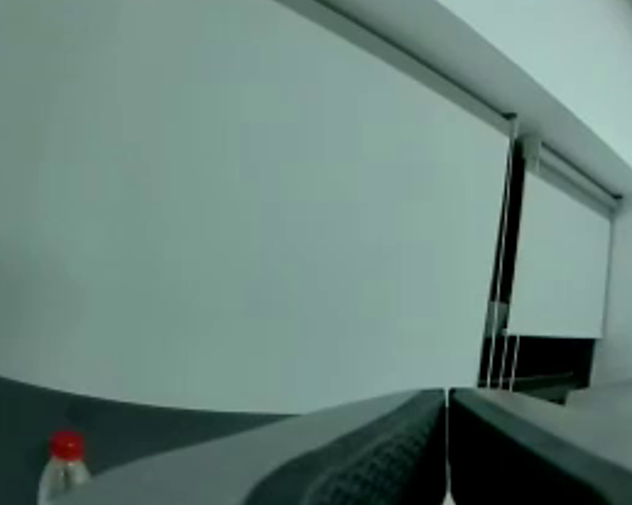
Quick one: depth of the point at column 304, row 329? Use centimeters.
68.0cm
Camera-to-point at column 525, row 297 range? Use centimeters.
99.0cm
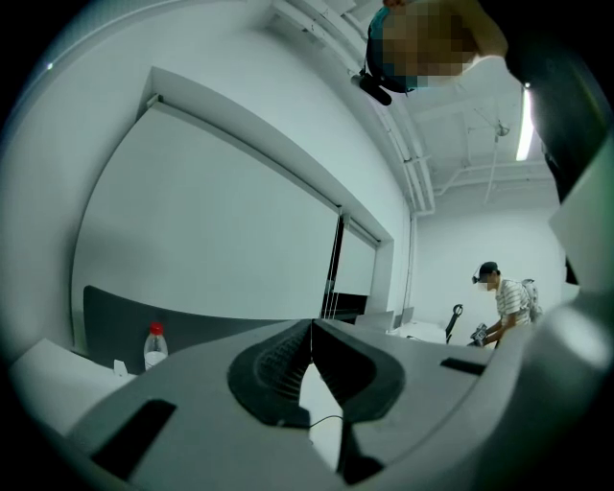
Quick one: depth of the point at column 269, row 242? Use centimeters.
65.9cm
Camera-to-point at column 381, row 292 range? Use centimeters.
137.4cm
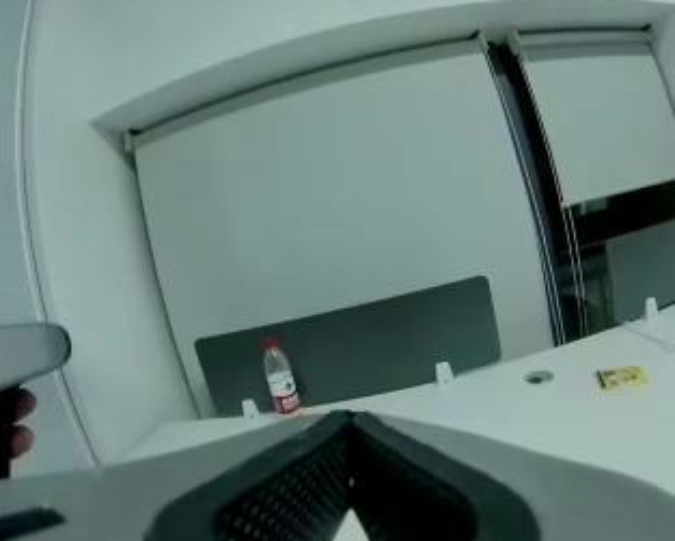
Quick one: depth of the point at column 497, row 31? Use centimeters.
84.1cm
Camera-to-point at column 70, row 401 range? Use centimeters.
66.7cm
